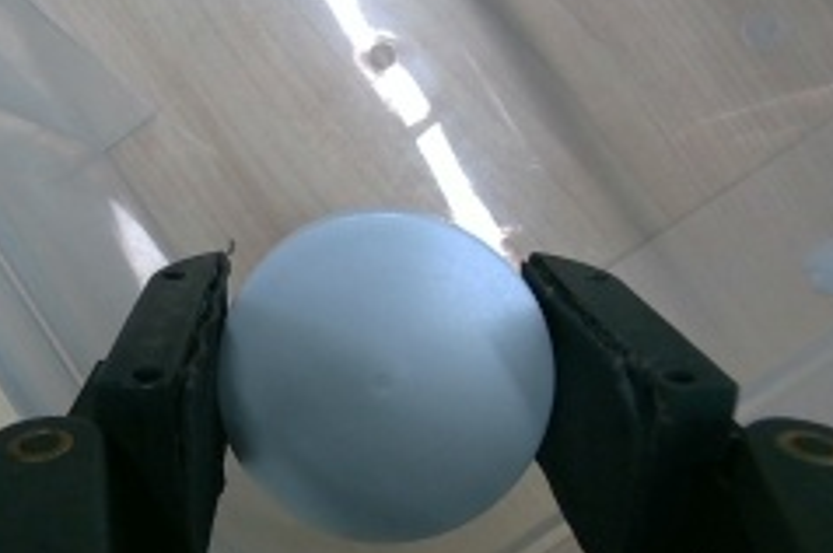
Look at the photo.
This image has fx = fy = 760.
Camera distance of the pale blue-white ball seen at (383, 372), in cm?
about 8.1 cm
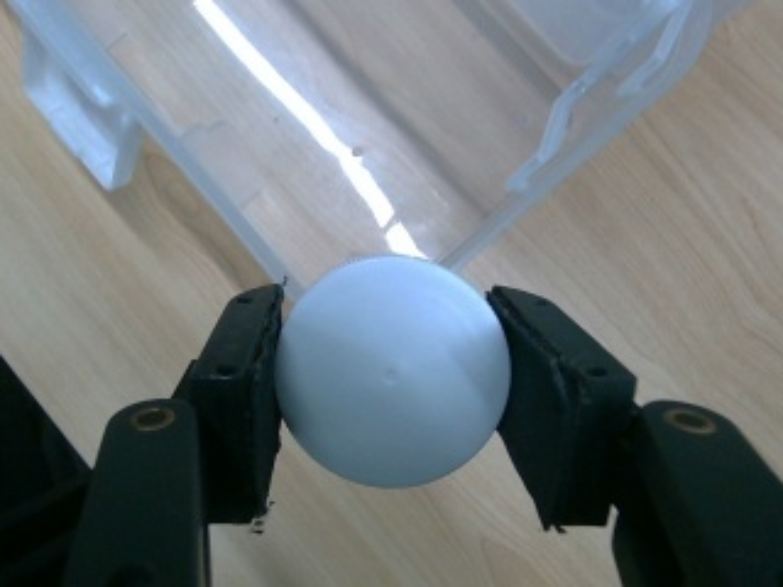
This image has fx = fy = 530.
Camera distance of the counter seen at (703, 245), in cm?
about 28.1 cm
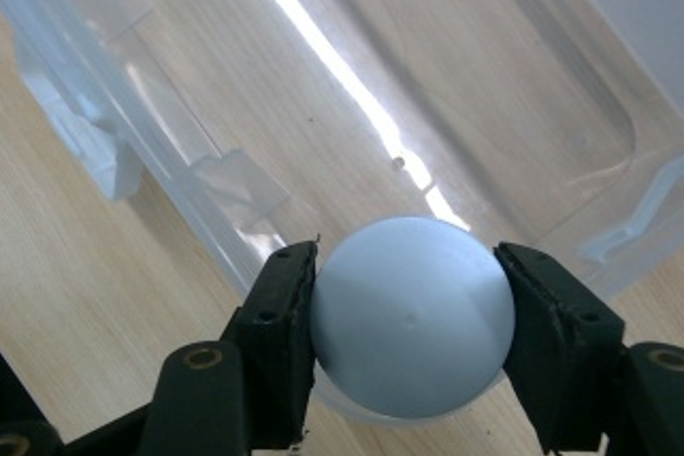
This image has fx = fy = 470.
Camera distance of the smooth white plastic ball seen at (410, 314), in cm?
about 8.2 cm
